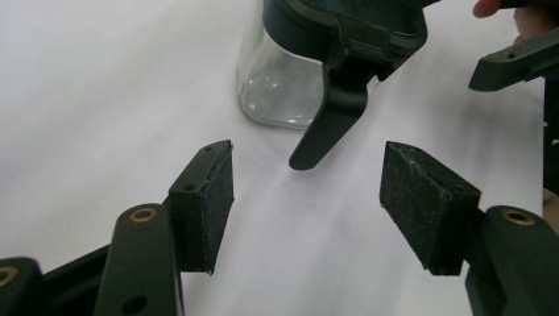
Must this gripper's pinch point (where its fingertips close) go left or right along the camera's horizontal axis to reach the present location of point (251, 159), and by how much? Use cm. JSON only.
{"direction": "left", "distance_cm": 2.7}

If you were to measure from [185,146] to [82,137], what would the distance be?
5.2 centimetres

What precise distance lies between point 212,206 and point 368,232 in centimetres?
13.0

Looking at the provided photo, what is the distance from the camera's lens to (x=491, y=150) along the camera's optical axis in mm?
250

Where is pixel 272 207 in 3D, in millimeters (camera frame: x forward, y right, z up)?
(167, -4, -29)

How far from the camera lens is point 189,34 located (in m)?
0.20

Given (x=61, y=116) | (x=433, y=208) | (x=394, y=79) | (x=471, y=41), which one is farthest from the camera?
(x=471, y=41)

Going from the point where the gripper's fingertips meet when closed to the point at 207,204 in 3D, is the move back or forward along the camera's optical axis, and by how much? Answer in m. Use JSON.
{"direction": "back", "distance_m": 0.037}

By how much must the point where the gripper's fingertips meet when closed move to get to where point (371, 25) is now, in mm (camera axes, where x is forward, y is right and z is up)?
(8, 29, 58)

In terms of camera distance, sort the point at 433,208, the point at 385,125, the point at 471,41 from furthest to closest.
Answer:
the point at 471,41, the point at 385,125, the point at 433,208

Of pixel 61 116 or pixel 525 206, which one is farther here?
pixel 525 206

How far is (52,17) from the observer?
17.0 centimetres

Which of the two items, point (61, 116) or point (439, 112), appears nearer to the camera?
point (61, 116)

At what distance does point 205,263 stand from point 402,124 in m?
0.20

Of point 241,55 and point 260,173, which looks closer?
point 260,173

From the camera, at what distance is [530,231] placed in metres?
0.06

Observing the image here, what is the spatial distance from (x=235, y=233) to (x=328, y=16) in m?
0.12

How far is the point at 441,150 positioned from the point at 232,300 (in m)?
0.19

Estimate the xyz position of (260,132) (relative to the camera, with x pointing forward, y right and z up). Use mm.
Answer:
(183, -12, 17)

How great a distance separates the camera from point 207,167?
0.277 ft

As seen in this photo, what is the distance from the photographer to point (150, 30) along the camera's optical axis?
188 millimetres

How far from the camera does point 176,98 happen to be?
6.89 inches

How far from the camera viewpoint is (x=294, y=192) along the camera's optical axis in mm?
175

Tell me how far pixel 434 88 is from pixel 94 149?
0.27 m

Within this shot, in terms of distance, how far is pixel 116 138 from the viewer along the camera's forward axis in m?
0.15

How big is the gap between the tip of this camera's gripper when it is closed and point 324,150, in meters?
0.03

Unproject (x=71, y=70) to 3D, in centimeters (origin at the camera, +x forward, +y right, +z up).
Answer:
(16.2, -11.8, 5.0)
